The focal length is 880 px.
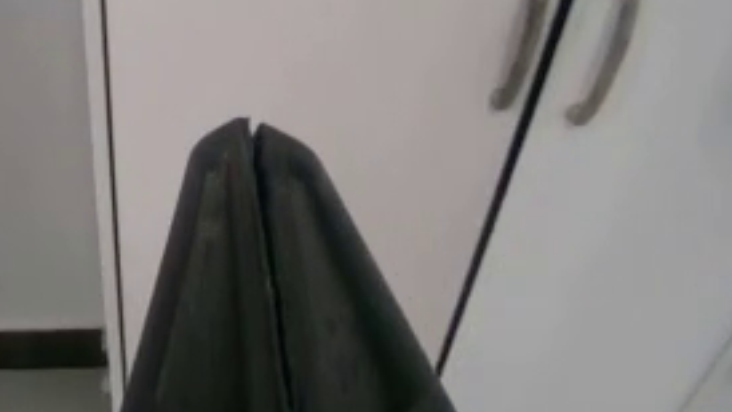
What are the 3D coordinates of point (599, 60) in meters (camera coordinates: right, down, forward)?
(0.129, -0.084, 0.532)

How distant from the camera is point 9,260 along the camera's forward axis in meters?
0.904

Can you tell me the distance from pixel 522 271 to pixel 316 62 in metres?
0.243

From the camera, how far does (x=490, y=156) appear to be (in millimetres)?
567

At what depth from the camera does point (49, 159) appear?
823 mm

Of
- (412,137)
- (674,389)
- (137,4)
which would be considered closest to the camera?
(137,4)

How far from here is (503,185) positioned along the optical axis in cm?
59.4

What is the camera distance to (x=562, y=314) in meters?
0.694

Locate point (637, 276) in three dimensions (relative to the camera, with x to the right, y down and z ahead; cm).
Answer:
(19.0, 5.1, 67.9)

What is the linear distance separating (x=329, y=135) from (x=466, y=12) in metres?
0.105

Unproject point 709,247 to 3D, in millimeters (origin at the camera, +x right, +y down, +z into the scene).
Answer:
(234, 29, 671)

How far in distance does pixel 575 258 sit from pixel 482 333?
9.3cm

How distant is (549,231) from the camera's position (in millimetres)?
626

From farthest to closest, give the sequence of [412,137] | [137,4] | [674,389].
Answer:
[674,389]
[412,137]
[137,4]

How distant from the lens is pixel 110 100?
1.577 feet

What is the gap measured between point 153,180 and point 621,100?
0.285 metres

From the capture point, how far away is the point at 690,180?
0.618 meters

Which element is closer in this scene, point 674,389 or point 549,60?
point 549,60

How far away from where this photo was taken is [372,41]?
491mm

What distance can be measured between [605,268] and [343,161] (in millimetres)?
229

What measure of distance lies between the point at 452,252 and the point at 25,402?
61.4cm

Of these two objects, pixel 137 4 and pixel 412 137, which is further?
pixel 412 137

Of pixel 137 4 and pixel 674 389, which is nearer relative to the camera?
pixel 137 4
